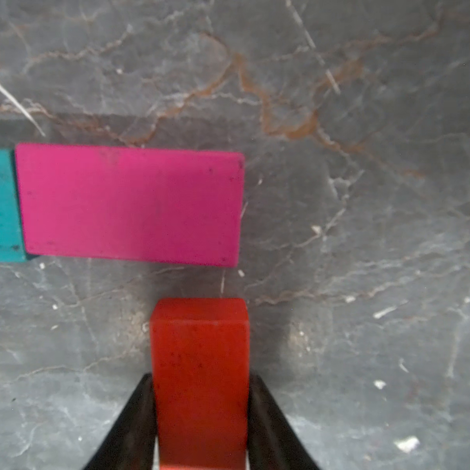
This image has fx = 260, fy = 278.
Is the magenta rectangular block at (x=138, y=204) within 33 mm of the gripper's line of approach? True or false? False.
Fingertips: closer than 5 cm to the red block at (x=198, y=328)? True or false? True.
